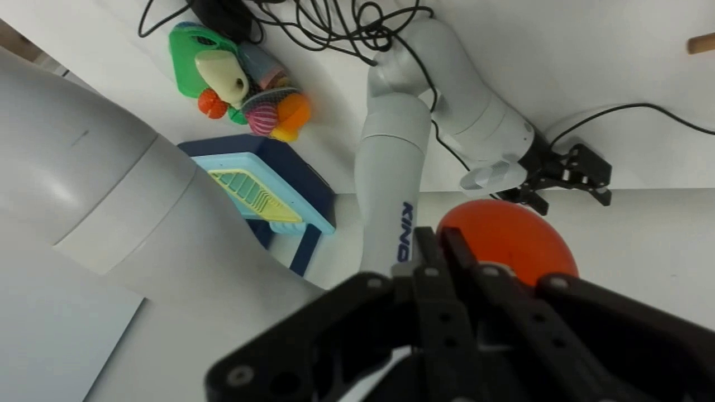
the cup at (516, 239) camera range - 16.5 cm
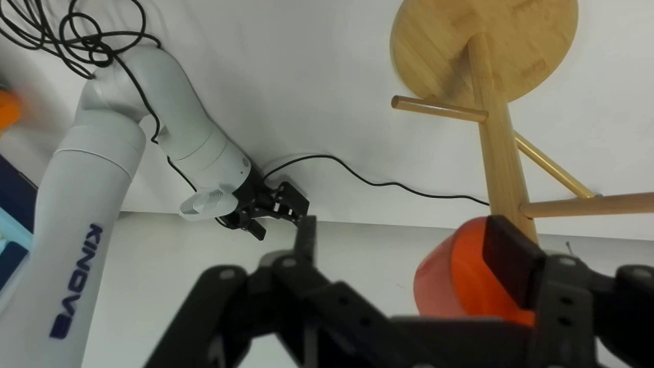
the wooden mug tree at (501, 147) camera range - 26.5 cm
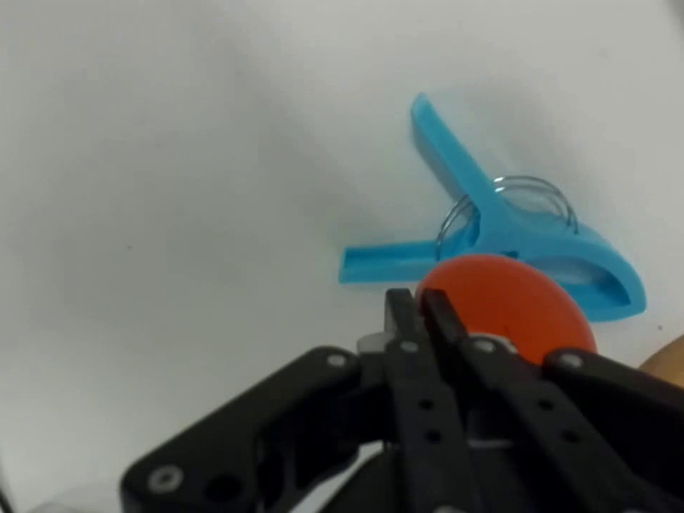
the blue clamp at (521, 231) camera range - 21.9 cm
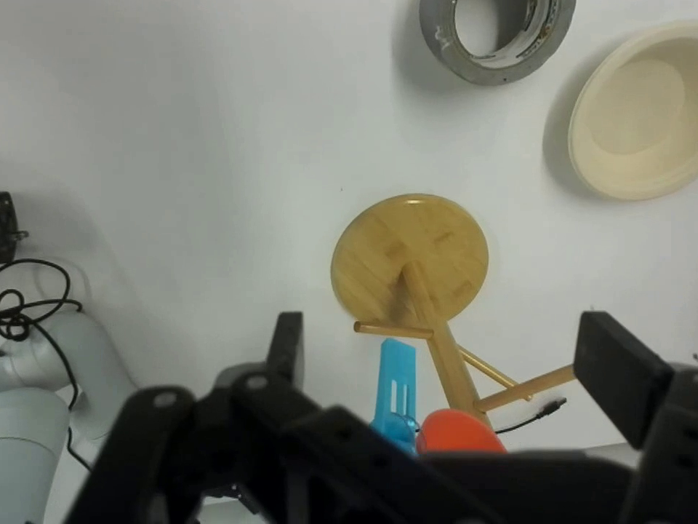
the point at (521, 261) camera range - 58.9 cm
